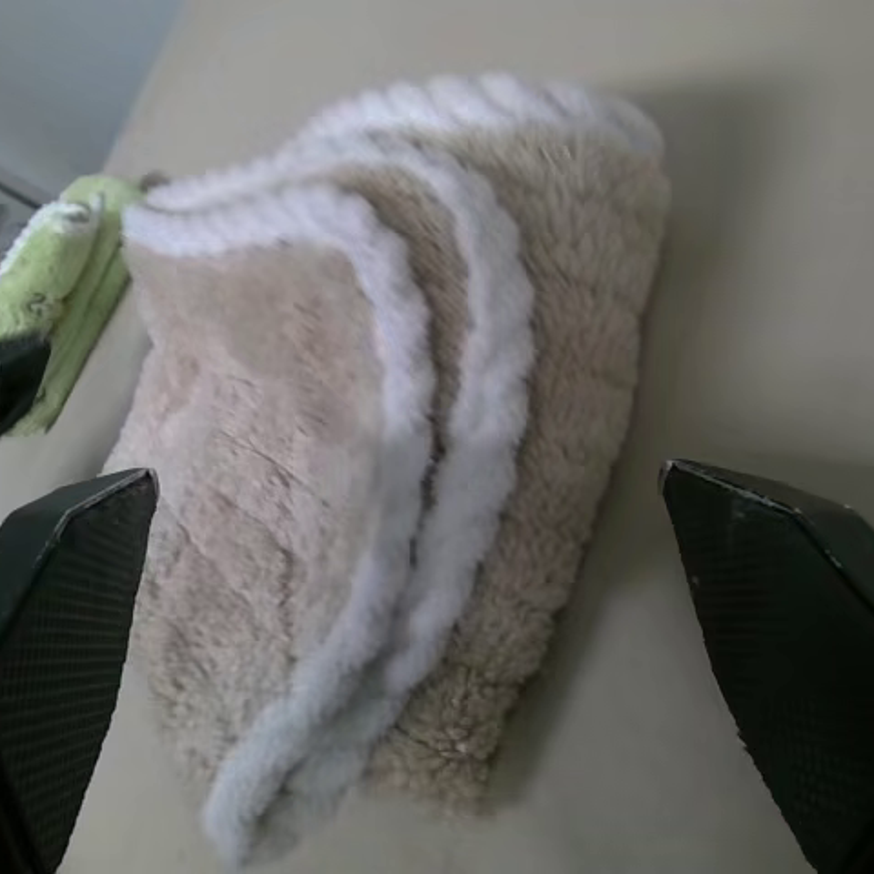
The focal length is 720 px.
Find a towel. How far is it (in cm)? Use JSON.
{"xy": [390, 474], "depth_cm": 10.5}
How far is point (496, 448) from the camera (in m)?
0.101
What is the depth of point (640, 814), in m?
0.088
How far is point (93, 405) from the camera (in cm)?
38.5
